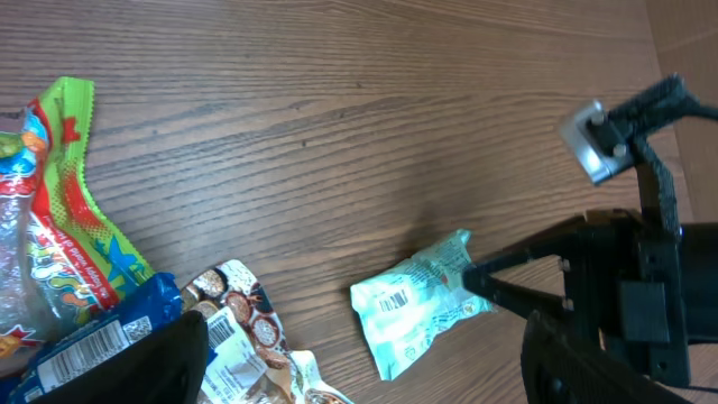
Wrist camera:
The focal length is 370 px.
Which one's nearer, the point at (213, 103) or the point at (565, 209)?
the point at (213, 103)
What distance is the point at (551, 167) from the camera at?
45.2 centimetres
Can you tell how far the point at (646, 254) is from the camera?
15.6 centimetres
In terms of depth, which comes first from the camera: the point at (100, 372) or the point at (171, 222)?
the point at (100, 372)
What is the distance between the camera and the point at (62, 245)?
18.7 centimetres
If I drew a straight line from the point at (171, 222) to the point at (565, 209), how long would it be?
44.2 centimetres
